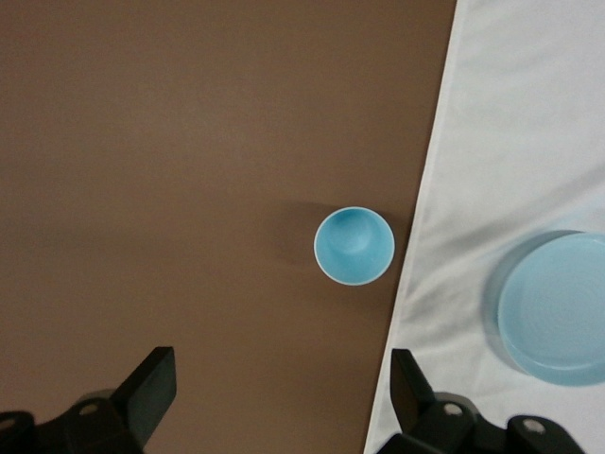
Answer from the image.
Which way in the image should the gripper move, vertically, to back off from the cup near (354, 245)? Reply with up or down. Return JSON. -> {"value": "down"}
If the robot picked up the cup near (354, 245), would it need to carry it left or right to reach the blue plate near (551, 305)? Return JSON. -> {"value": "right"}
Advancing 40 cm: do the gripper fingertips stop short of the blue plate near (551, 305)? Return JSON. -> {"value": false}
